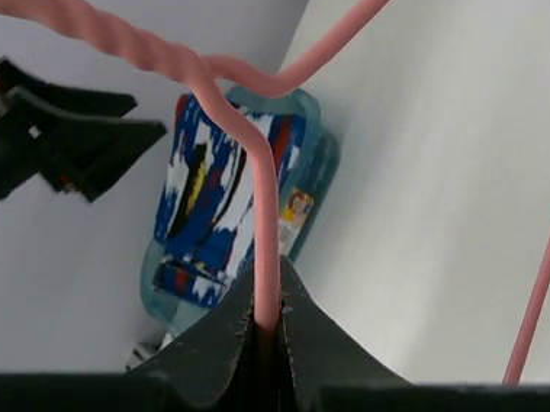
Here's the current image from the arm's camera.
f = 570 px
Which has the larger distance to the camera, the spot at x=447, y=92 or the spot at x=60, y=273?
Answer:
the spot at x=60, y=273
How far off is the spot at x=219, y=283 from whoever took this picture in mm?
Answer:
789 mm
Less than 650 mm between the lens and the spot at x=109, y=301? Return a boolean.
Answer:
false
